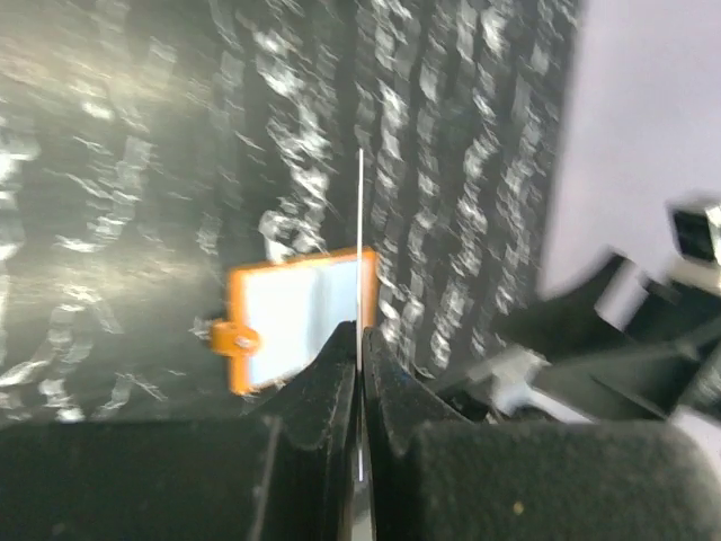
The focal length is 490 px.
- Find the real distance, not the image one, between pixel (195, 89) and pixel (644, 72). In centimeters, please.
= 64.3
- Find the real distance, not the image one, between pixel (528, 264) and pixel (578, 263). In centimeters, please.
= 8.2
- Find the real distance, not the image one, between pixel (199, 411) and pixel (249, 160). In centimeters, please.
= 19.8
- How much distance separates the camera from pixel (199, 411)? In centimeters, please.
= 38.2
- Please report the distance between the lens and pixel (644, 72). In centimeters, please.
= 67.9
